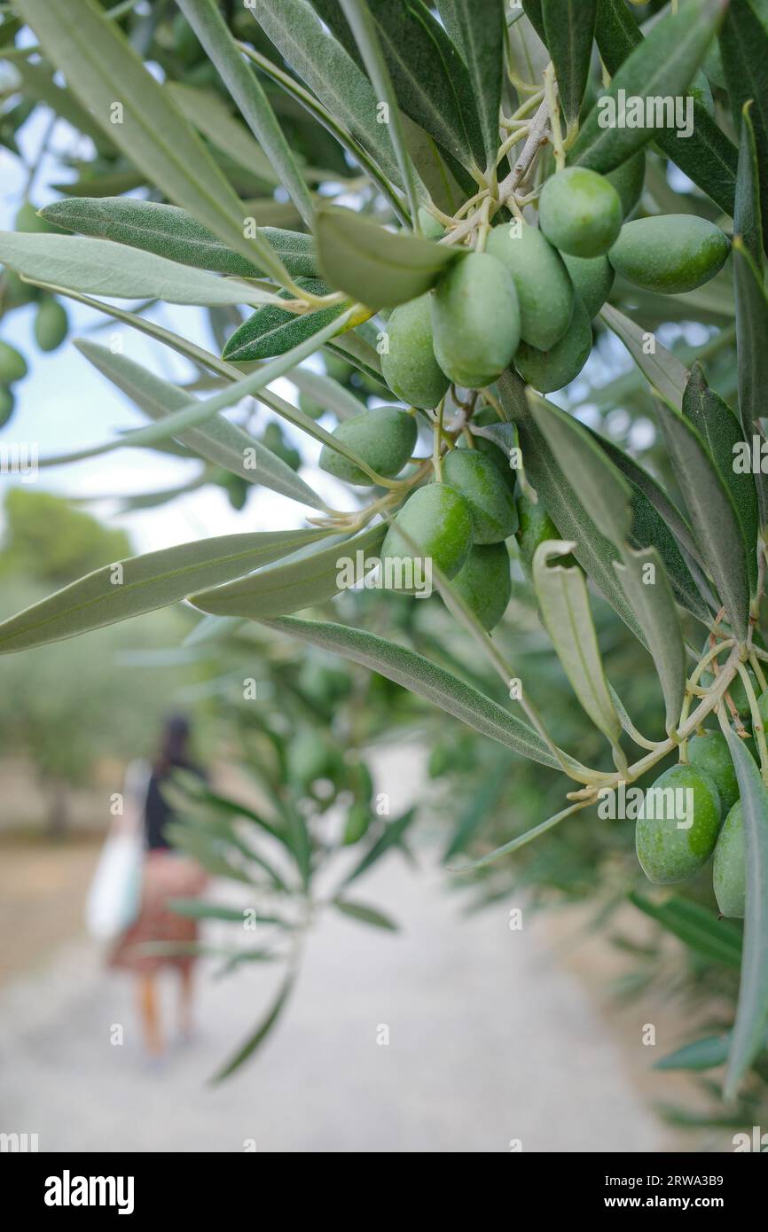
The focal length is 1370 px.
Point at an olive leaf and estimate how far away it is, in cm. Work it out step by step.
Location: (422, 682)
Edges: (264, 621), (557, 761)
Apparent size = sqrt((557 - 264)**2 + (761 - 621)**2) = 325 px
Physical size ~ 6.6 cm
Depth = focal length * physical size / apparent size = 1370 * 6.6 / 325 = 27.8 cm
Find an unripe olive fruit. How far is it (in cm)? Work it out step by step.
Location: (474, 321)
Edges: (471, 388), (479, 253)
Apparent size = sqrt((479 - 471)**2 + (388 - 253)**2) = 135 px
Physical size ~ 2.3 cm
Depth = focal length * physical size / apparent size = 1370 * 2.3 / 135 = 23.3 cm
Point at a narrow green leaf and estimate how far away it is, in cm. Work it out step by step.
Location: (217, 403)
Edges: (42, 464), (350, 315)
Apparent size = sqrt((350 - 42)**2 + (464 - 315)**2) = 342 px
Physical size ~ 5.6 cm
Depth = focal length * physical size / apparent size = 1370 * 5.6 / 342 = 22.4 cm
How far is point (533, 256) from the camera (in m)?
0.240
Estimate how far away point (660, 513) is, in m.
0.283
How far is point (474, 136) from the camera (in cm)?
25.7
